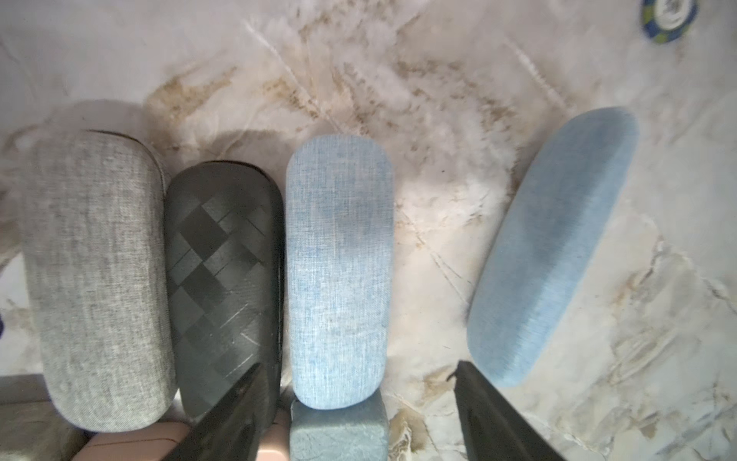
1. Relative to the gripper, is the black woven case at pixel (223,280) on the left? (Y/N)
Y
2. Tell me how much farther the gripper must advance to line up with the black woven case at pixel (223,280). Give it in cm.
4.6
